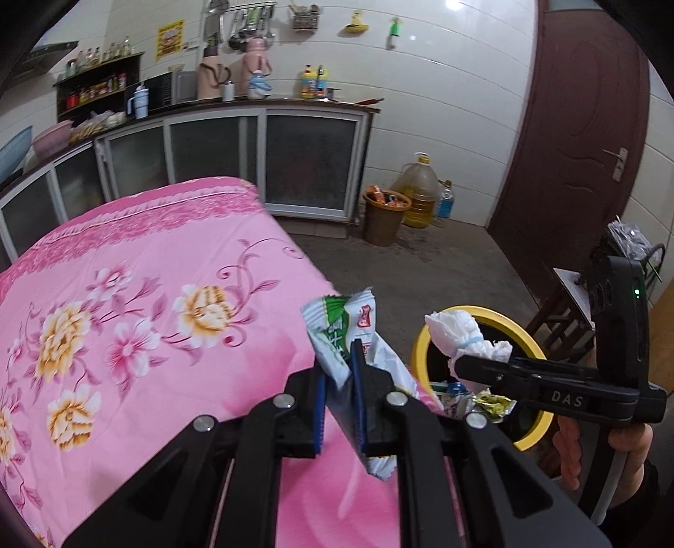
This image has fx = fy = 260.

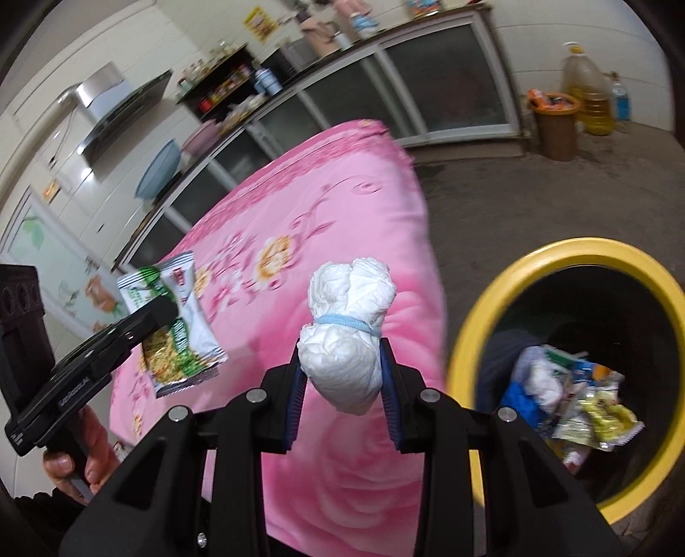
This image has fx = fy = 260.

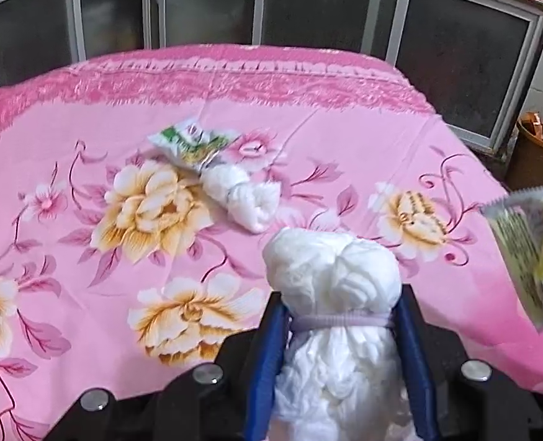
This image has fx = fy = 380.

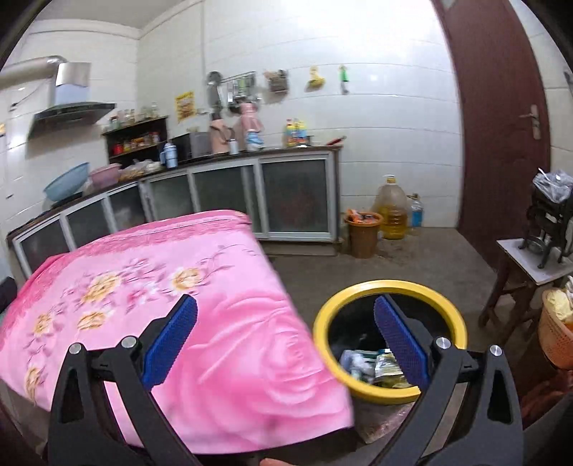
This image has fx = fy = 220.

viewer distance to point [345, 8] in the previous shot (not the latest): 1.23 metres
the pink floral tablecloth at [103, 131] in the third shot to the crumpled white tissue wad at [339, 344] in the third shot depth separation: 0.37 metres
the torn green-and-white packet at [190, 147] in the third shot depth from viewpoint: 0.39 metres
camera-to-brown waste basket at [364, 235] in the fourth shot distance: 1.38 metres
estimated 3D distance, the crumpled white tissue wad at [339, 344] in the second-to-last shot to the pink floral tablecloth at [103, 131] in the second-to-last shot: 0.46 metres
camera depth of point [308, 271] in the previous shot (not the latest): 0.11 metres
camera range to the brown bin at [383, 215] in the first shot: 1.33 metres
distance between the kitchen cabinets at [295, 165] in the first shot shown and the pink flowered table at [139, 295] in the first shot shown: 1.10 metres
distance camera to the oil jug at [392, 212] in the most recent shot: 1.59 metres
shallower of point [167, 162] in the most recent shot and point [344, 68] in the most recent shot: point [344, 68] in the most recent shot
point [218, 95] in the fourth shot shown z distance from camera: 1.74 metres
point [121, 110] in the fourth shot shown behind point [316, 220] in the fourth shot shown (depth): 0.31 metres
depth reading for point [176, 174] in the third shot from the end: 1.62 metres
